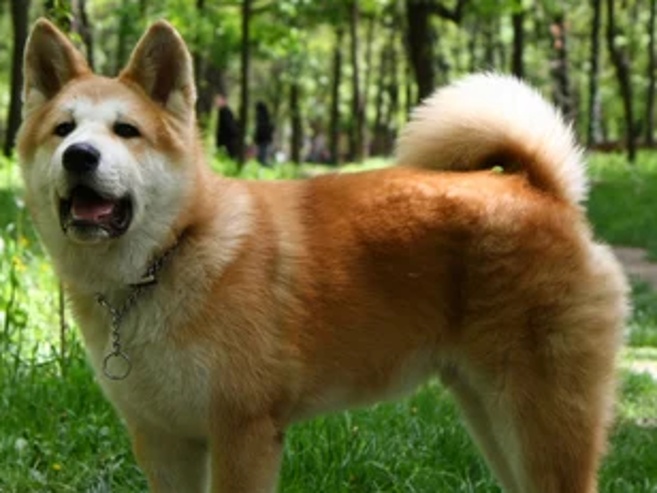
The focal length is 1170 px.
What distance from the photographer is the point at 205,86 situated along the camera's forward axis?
24.5m

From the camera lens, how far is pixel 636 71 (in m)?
45.3

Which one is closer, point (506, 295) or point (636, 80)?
point (506, 295)

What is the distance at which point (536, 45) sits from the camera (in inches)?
1560

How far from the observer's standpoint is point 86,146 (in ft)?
10.6

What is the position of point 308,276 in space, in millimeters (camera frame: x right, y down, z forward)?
(-62, 91, 3569)

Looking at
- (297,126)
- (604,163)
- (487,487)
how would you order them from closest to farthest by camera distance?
(487,487)
(604,163)
(297,126)

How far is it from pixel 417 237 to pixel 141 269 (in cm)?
86

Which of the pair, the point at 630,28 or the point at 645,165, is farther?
the point at 630,28

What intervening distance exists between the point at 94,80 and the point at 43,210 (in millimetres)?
430

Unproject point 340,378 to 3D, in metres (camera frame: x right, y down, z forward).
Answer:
(0.04, 0.41, 3.59)

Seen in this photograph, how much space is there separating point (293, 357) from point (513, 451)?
2.37ft

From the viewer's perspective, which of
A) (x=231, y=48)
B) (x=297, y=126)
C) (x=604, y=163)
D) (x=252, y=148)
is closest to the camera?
(x=231, y=48)

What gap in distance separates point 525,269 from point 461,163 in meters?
0.60

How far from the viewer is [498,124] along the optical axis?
12.7 ft

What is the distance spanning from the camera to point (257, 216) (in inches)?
143

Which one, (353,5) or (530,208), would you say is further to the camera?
(353,5)

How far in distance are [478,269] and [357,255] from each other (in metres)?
0.38

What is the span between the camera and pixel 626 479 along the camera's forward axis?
4971 millimetres

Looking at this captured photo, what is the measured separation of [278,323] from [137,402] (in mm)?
473

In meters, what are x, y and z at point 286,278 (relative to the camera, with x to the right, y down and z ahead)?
(-0.13, 0.10, 3.54)

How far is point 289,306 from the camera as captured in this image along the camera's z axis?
3496 millimetres

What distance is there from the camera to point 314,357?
3.52 meters
